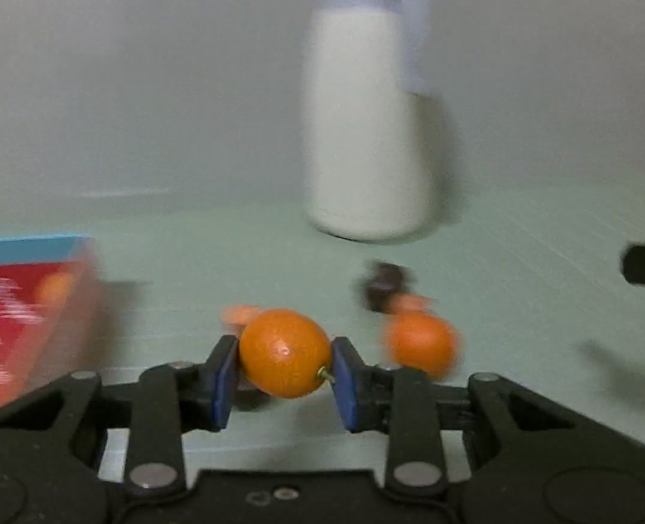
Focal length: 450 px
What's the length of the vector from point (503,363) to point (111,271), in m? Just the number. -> 0.319
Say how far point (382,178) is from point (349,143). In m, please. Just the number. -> 0.042
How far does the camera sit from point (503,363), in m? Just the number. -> 0.260
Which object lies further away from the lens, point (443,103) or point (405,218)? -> point (443,103)
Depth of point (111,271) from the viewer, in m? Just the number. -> 0.362
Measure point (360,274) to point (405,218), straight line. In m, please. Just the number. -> 0.084
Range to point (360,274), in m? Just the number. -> 0.363
